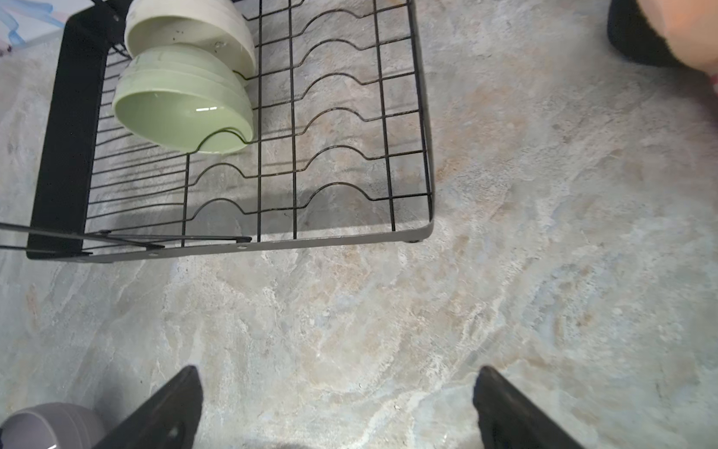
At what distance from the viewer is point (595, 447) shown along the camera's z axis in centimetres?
22.1

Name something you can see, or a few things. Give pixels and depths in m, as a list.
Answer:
- black dish rack (232,248): 0.297 m
- cream bowl (190,17): 0.232 m
- pale green bowl (183,111): 0.286 m

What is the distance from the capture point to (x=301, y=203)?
29.8cm

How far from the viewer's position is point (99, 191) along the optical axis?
364mm

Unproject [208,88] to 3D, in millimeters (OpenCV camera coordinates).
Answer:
(-126, -105, 232)

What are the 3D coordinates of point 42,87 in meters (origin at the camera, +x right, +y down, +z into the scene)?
(-0.516, -0.209, 0.435)

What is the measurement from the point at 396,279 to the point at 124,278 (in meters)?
0.321

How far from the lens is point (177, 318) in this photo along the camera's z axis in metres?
0.308

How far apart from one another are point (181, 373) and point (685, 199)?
0.337 metres

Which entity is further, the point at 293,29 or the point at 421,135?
the point at 293,29

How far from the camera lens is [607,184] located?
0.808ft

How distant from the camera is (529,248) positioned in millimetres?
251

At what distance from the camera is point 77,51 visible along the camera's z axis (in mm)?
351

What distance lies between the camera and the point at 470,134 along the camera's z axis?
0.275m

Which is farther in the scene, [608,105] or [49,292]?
[49,292]

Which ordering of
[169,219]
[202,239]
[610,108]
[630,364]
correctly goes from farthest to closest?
[169,219], [202,239], [610,108], [630,364]

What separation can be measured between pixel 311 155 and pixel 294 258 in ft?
0.335

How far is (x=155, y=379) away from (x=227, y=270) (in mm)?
134
